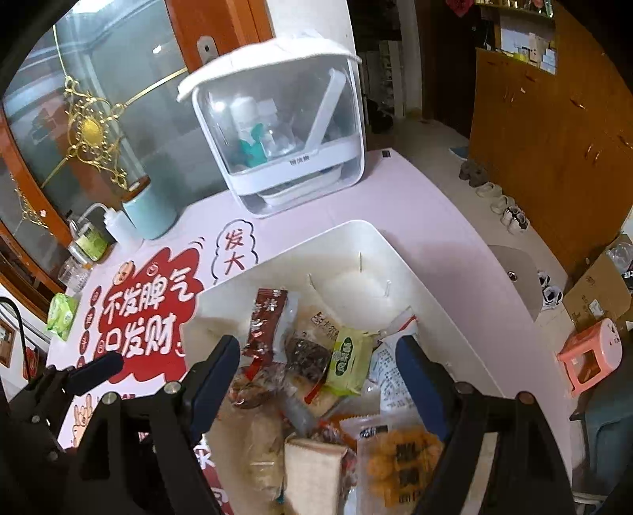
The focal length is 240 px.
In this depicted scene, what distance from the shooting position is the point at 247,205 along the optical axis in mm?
410

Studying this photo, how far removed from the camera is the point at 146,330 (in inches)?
13.50

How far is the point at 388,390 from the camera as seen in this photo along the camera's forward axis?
7.61 inches

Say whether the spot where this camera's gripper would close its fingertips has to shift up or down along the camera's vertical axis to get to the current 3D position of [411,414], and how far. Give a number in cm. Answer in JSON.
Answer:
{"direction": "down", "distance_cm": 8.4}

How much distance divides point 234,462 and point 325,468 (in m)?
0.09

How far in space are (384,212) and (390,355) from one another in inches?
10.78

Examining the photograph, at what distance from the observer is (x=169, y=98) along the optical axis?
1.166 ft

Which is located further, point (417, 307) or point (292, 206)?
point (292, 206)

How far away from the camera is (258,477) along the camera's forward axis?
16.1 centimetres

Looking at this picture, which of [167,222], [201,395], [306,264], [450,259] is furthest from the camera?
[167,222]

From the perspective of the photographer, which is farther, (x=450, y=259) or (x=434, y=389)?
(x=450, y=259)

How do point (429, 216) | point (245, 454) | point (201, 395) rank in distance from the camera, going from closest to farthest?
point (201, 395), point (245, 454), point (429, 216)

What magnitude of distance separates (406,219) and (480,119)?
1.73 meters

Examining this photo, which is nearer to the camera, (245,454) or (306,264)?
(245,454)

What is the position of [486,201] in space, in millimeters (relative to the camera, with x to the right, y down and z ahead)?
(1208, -511, 1373)

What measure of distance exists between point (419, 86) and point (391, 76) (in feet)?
1.37

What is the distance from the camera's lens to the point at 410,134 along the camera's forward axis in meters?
2.08

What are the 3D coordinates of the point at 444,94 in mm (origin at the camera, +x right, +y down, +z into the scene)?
(1433, -2014, 1900)

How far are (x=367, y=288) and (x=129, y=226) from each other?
569 mm

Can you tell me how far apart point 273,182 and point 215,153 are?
0.11 metres

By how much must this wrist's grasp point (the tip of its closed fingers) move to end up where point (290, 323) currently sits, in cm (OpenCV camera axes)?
(-2.9, 1.6, 12.2)

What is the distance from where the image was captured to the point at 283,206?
0.44 m

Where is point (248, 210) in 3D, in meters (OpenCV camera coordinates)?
(-0.124, -0.113, 0.416)

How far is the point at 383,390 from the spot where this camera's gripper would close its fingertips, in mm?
114

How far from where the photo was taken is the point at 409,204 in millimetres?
403

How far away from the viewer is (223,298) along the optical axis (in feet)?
0.89

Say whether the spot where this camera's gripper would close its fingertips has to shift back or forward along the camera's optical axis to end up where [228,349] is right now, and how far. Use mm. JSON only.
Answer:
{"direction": "back", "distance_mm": 27}
